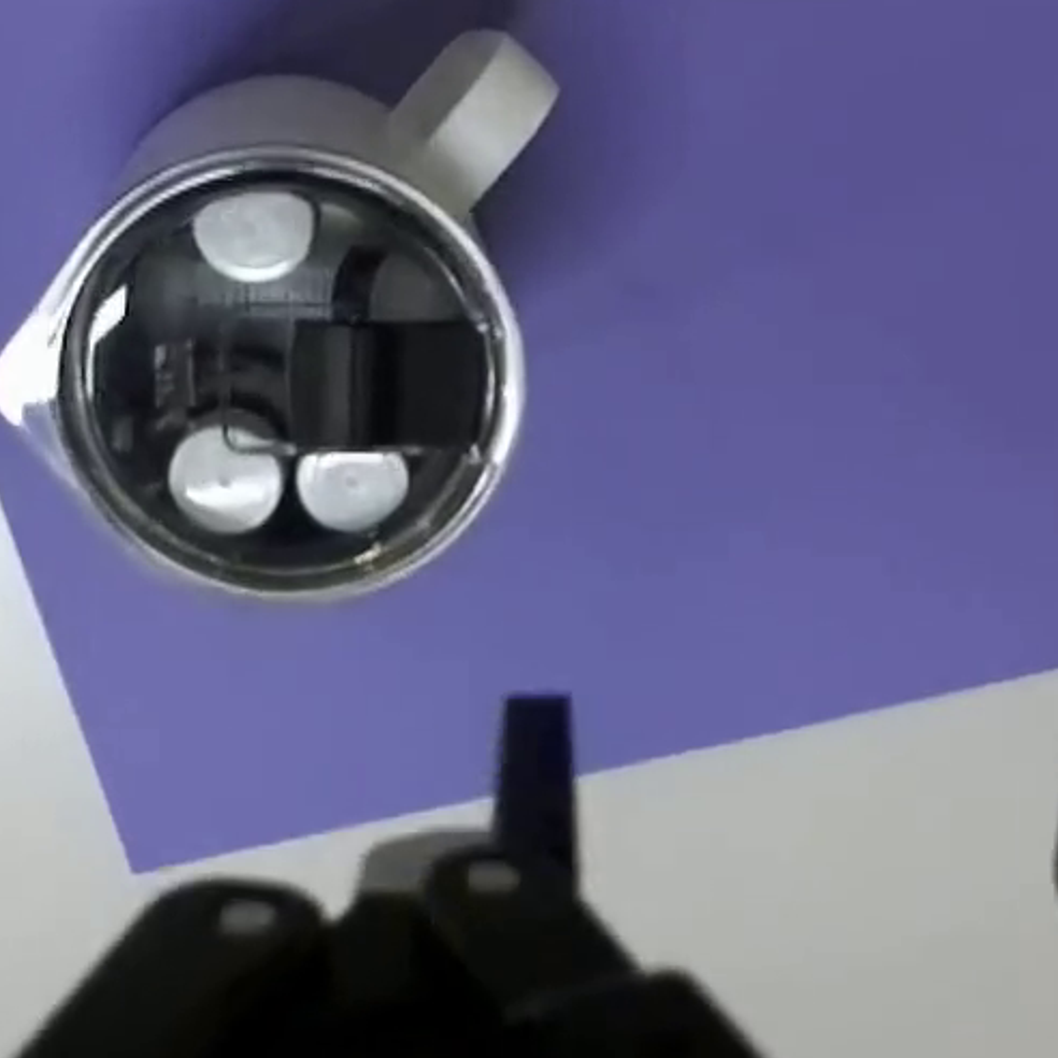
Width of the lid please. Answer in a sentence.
For the lid, the width is 8.0 centimeters.
